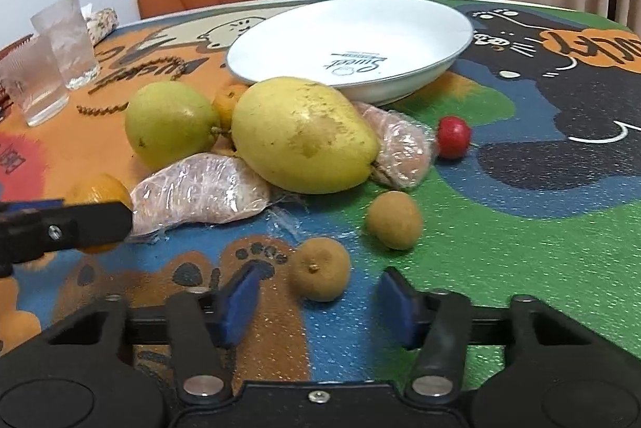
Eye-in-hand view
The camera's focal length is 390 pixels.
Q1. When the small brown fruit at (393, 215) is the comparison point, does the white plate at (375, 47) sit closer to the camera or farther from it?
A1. Farther

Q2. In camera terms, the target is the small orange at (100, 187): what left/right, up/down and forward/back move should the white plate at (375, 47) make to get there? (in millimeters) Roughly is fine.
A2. 156 mm left, then 127 mm down, then 187 mm back

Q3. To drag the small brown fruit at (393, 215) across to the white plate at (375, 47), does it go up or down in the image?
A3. Up

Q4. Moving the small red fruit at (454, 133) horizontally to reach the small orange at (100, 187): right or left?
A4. Left

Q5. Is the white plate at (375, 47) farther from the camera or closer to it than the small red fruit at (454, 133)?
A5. Farther

